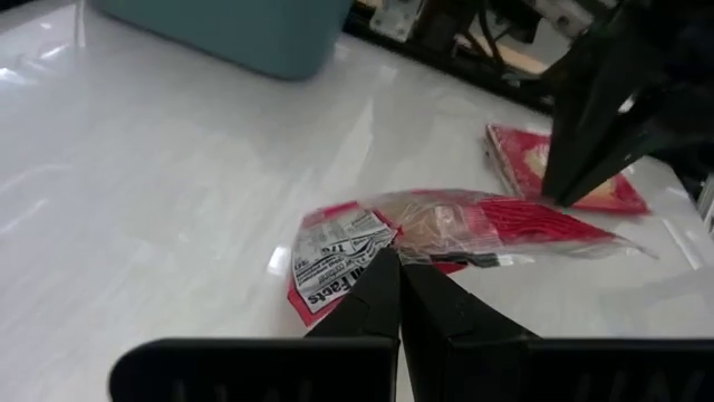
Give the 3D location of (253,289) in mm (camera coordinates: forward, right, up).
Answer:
(215, -63, -51)

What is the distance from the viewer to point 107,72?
29.3cm

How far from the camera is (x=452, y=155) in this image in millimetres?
354

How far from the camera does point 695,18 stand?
0.509ft

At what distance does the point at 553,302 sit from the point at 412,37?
1.151ft

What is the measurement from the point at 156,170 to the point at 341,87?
0.201 meters

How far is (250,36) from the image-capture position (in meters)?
0.312

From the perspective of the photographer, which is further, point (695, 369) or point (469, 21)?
point (469, 21)

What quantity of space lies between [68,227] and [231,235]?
3.53 inches

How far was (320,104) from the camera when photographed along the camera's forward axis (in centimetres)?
34.6

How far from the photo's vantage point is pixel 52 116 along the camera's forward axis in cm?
25.1

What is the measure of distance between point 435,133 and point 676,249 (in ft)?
0.879

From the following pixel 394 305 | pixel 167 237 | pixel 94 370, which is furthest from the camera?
pixel 167 237

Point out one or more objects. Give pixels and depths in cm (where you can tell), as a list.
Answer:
- red popcorn bag (469, 221)
- teal basket (241, 32): 31.1 cm

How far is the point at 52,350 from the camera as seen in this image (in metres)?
0.169

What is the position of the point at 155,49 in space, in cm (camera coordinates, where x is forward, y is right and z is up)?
(32.8, -18.7, 14.2)

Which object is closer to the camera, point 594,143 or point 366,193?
point 594,143

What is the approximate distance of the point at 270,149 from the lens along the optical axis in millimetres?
291
